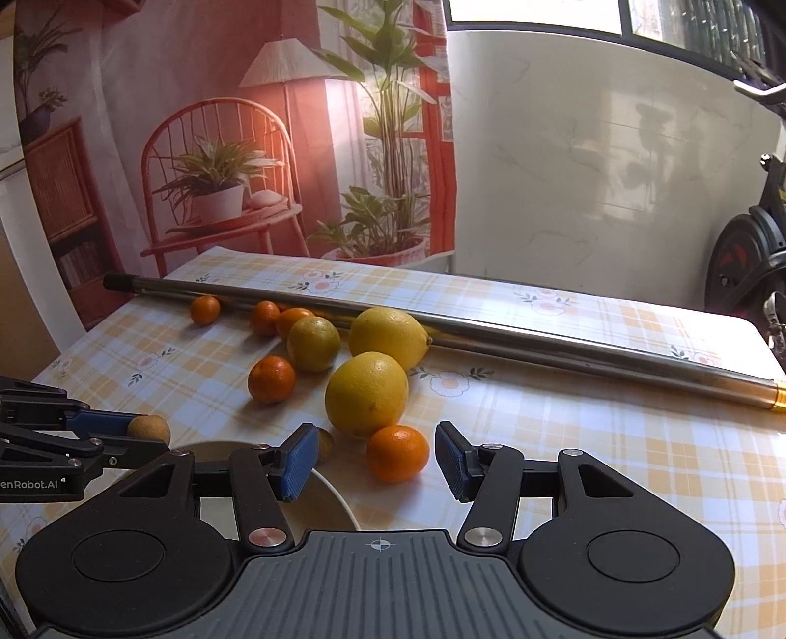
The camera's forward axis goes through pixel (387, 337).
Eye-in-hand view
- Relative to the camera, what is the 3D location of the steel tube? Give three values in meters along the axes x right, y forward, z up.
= [0.121, 0.289, -0.001]
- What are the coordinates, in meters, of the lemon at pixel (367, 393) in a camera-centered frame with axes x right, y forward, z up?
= [-0.006, 0.228, -0.031]
